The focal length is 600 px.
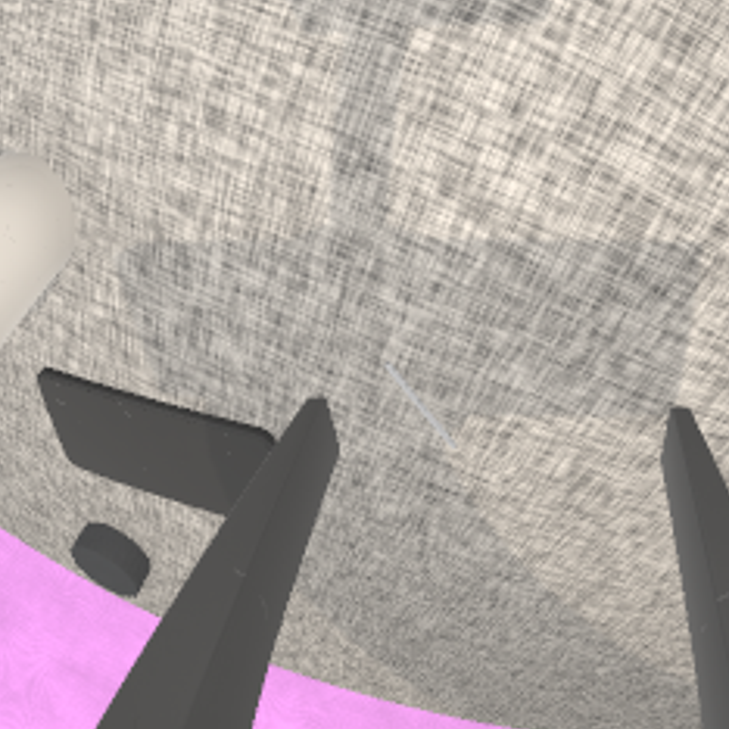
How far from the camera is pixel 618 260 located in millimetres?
196

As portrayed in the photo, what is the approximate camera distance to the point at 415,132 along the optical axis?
0.190 m

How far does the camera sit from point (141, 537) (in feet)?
1.329

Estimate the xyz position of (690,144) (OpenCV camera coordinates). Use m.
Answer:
(0.105, -0.072, 0.164)

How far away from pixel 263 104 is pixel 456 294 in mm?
101

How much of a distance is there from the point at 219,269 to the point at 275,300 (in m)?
0.028

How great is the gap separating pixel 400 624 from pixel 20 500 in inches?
12.59

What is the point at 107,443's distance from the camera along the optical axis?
332 millimetres

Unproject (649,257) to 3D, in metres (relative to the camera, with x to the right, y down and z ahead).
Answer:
(0.101, -0.038, 0.192)

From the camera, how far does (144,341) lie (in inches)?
11.20

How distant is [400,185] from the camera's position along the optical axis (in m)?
0.203

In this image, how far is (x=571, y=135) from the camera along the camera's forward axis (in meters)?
0.175

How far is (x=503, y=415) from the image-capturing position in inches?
9.93

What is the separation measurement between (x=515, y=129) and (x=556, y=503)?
18.2 centimetres
